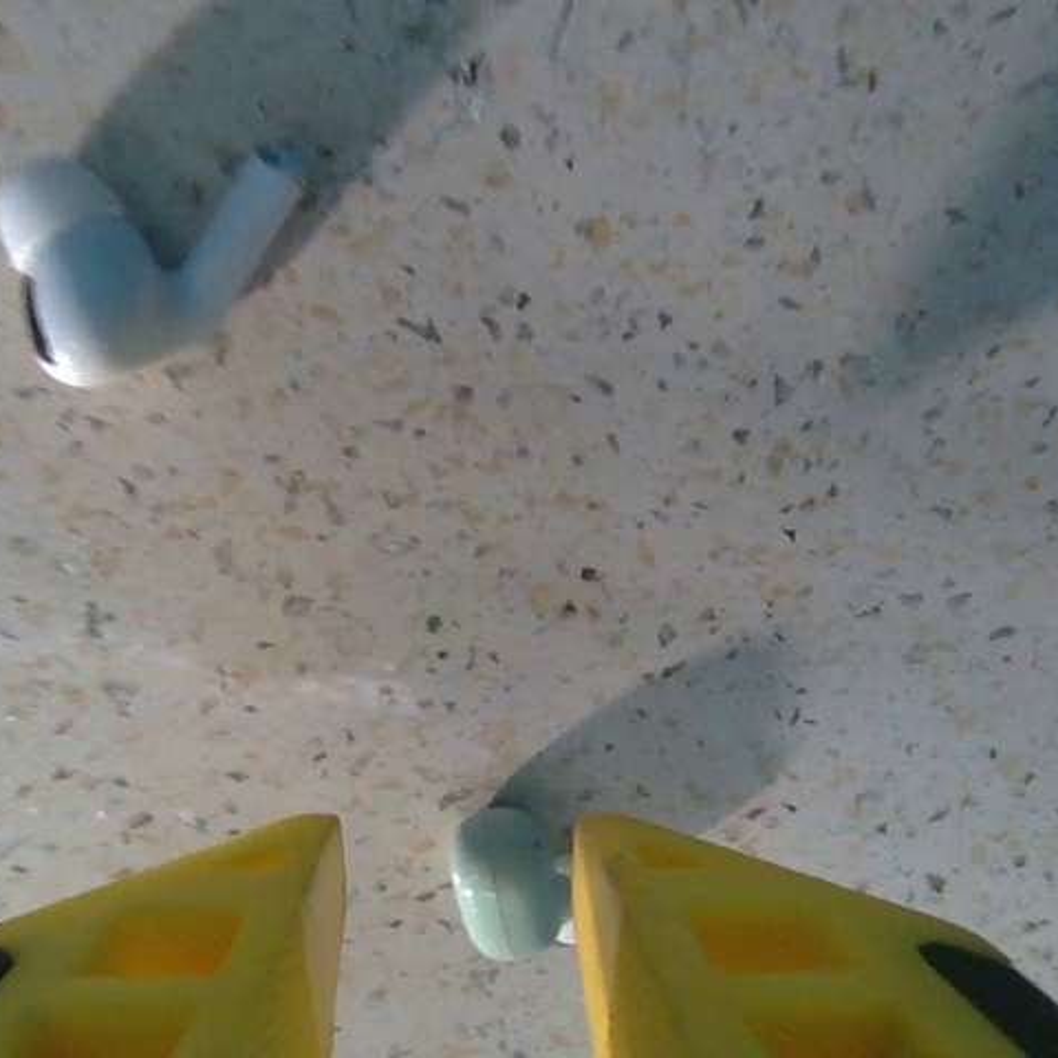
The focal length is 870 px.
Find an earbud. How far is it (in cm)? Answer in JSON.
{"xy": [510, 887], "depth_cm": 11.5}
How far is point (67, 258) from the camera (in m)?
0.083
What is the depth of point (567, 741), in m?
0.121
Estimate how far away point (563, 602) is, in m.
0.113
